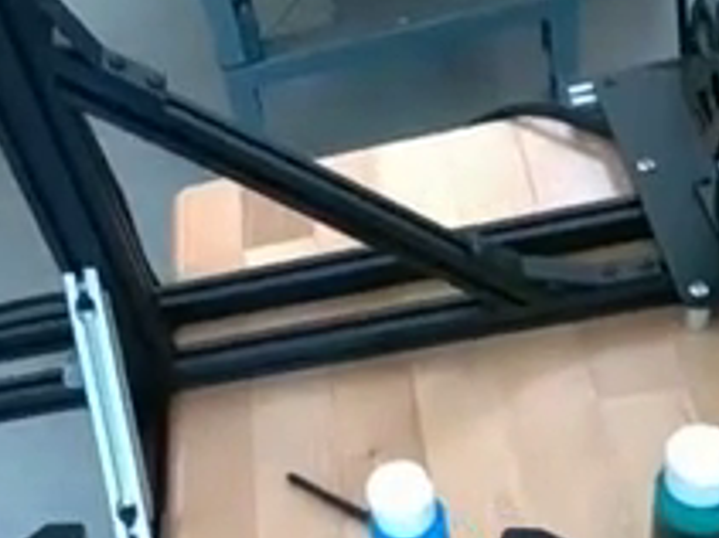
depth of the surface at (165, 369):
26 in
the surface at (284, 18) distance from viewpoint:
81 in
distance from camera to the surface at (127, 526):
23 in
